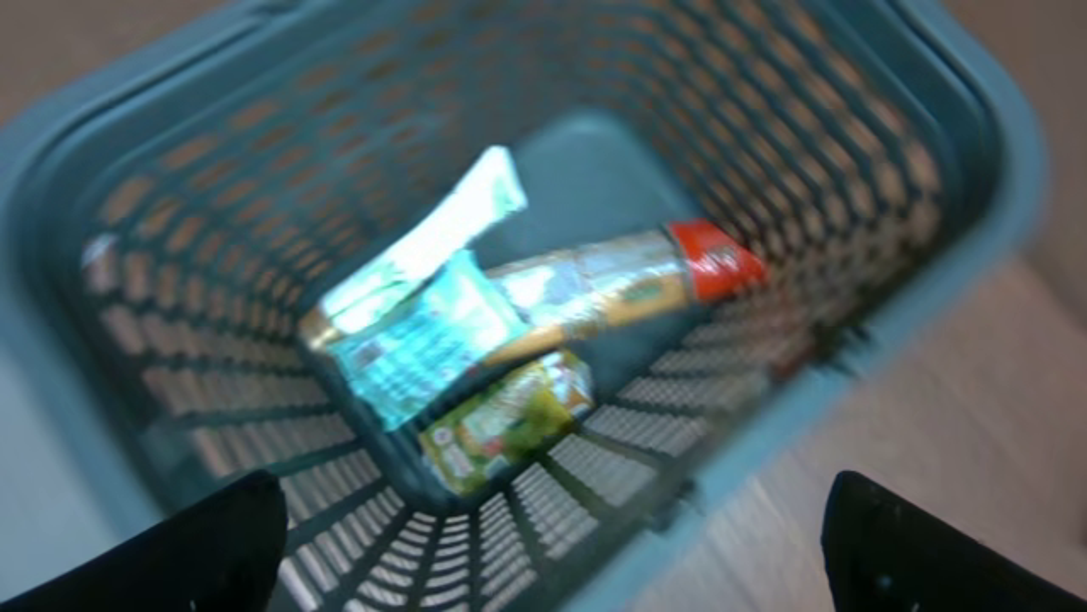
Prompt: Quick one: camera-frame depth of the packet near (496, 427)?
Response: 414 millimeters

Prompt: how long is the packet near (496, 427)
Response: 141 millimeters

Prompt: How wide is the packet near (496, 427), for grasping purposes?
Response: 59 millimeters

